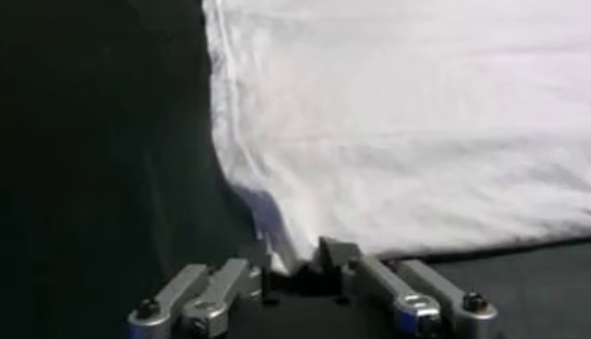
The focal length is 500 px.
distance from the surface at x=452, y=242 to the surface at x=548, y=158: 4.2 inches
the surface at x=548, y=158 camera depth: 12.2 inches
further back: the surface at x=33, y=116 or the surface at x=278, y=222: the surface at x=33, y=116
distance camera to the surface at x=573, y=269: 9.7 inches
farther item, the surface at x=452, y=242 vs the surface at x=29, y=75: the surface at x=29, y=75
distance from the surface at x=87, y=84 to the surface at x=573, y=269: 13.2 inches
